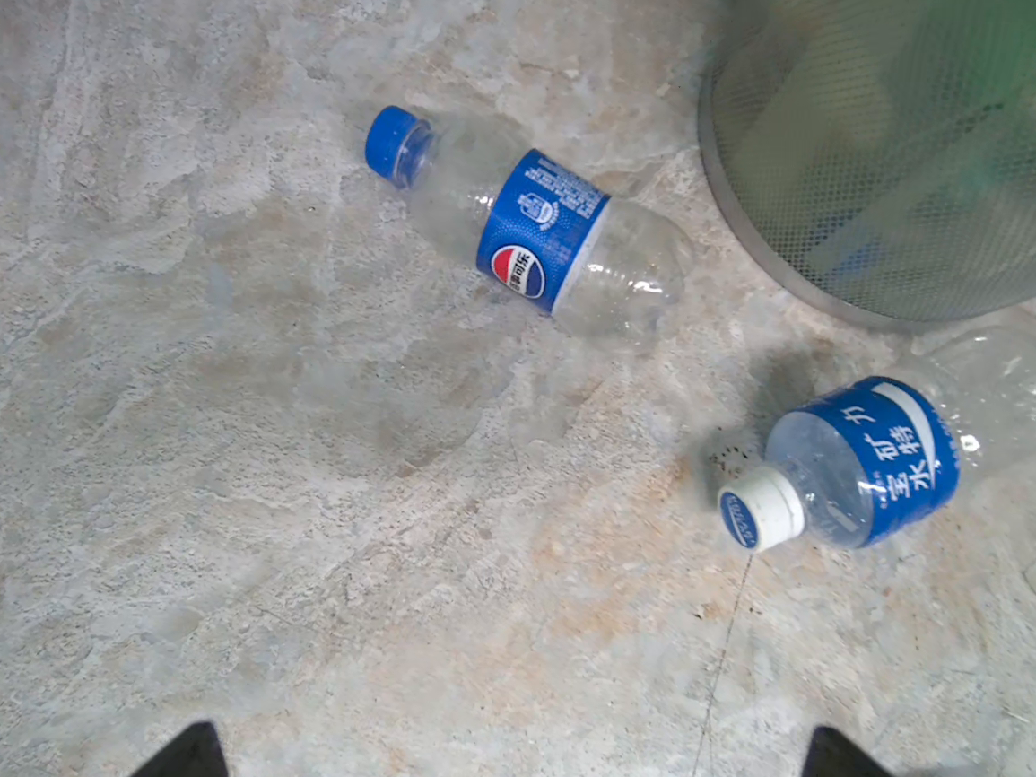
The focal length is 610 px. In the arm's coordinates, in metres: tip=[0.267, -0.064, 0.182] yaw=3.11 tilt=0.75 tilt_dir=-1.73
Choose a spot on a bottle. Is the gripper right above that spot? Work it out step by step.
Bottle: at (593, 257)
Where the gripper would land: (458, 647)
Gap right in the image: about 0.051 m
Gap up in the image: about 0.148 m
Image right, in the arm's axes = (cos(yaw), sin(yaw)) = (cos(3.11), sin(3.11)) = (-1.000, 0.032)
Image up, in the arm's axes = (-sin(yaw), cos(yaw)) = (-0.032, -1.000)
Move = gap right * image right + gap up * image up = 0.051 * (-1.000, 0.032) + 0.148 * (-0.032, -1.000) = (-0.056, -0.146) m
Target = tip + move = (0.267, -0.064) + (-0.056, -0.146) = (0.211, -0.210) m
Length of the move = sqrt((-0.056)^2 + (-0.146)^2) = 0.156 m
Lined up (within 0.02 m)? 0.156 >= 0.02, so no
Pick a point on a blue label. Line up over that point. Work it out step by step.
Blue label: at (545, 213)
Where the gripper would land: (458, 647)
Gap right in the image: about 0.031 m
Gap up in the image: about 0.165 m
Image right, in the arm's axes = (cos(yaw), sin(yaw)) = (cos(3.11), sin(3.11)) = (-1.000, 0.032)
Image up, in the arm's axes = (-sin(yaw), cos(yaw)) = (-0.032, -1.000)
Move = gap right * image right + gap up * image up = 0.031 * (-1.000, 0.032) + 0.165 * (-0.032, -1.000) = (-0.036, -0.164) m
Target = tip + move = (0.267, -0.064) + (-0.036, -0.164) = (0.231, -0.228) m
Length of the move = sqrt((-0.036)^2 + (-0.164)^2) = 0.168 m
Lined up to begin with (within 0.02 m)? 0.168 >= 0.02, so no
